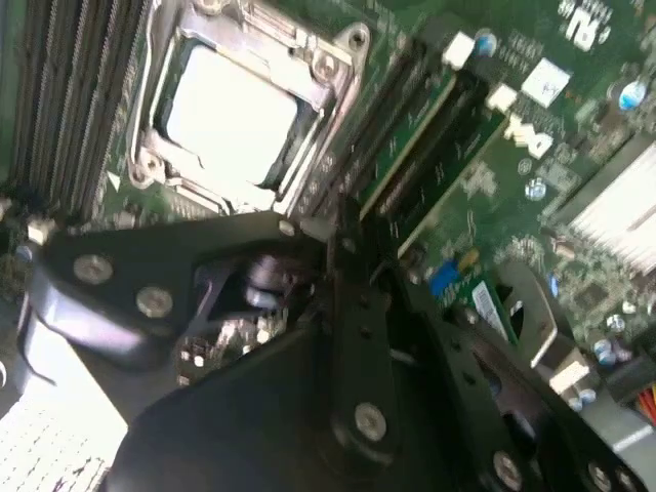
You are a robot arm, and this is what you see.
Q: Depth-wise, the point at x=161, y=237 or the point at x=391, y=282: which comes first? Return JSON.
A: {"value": "point at x=161, y=237"}
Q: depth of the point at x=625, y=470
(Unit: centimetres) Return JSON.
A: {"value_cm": 8.3}
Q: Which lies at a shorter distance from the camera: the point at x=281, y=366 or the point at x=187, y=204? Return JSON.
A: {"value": "point at x=281, y=366"}
